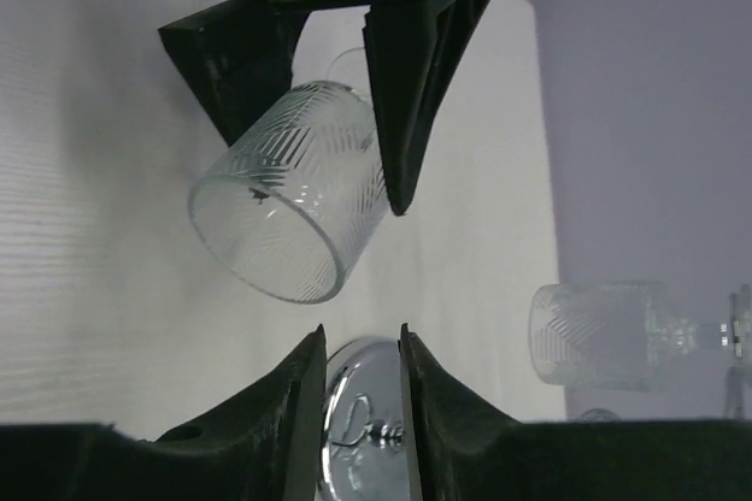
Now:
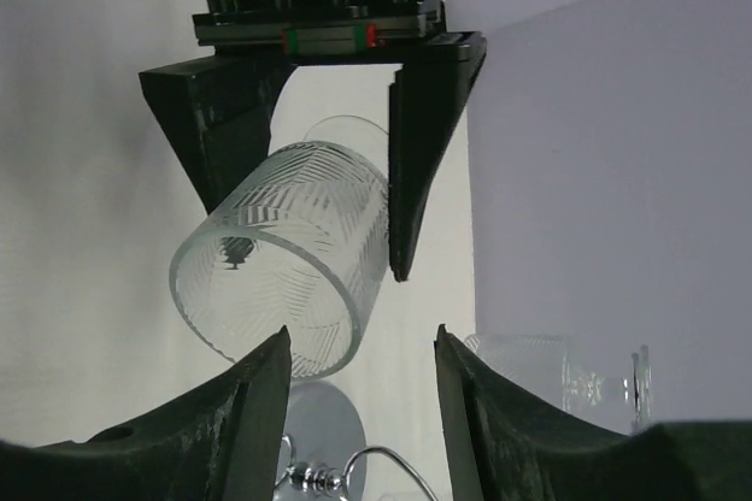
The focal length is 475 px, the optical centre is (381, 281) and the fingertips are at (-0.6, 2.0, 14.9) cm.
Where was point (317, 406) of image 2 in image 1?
[390, 366]
